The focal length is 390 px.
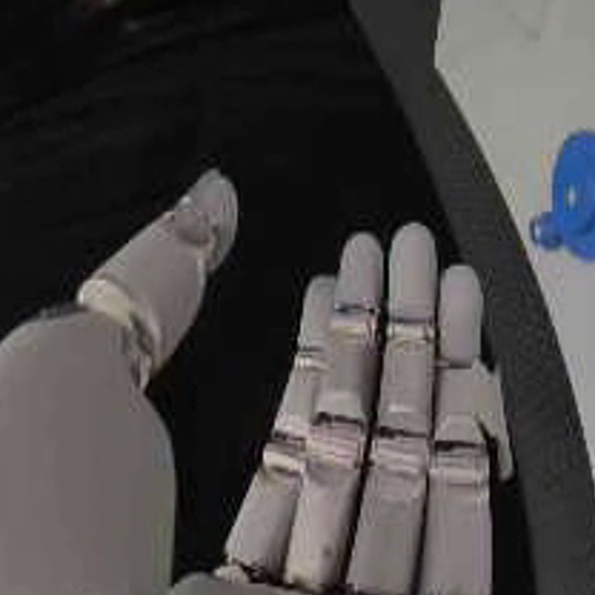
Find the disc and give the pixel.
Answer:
(584, 201)

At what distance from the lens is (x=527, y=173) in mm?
242

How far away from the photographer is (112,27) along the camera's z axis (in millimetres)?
1124

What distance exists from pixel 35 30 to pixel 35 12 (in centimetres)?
6.0

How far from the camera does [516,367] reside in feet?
0.922

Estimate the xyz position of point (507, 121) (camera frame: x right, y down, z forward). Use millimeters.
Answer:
(152, -101, 256)

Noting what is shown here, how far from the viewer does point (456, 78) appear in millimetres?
323

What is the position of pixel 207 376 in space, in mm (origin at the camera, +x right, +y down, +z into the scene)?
(-162, 114, 687)

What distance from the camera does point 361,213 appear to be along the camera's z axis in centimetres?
82.3

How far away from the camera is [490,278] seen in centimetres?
31.5

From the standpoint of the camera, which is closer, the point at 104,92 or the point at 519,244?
the point at 519,244

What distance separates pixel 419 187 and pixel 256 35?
0.652 m

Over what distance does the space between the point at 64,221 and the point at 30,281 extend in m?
0.158

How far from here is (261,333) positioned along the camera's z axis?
0.727m

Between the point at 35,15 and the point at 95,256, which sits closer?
the point at 95,256

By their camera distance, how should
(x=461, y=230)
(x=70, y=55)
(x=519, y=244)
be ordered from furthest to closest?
(x=70, y=55)
(x=461, y=230)
(x=519, y=244)

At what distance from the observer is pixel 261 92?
1006 mm

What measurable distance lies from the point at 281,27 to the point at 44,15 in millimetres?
791
